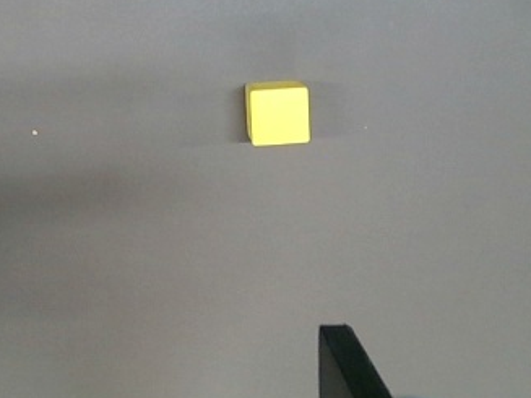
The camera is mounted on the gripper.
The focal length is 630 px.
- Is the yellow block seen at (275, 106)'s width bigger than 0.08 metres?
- No
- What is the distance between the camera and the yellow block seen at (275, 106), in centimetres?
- 54 centimetres or so.
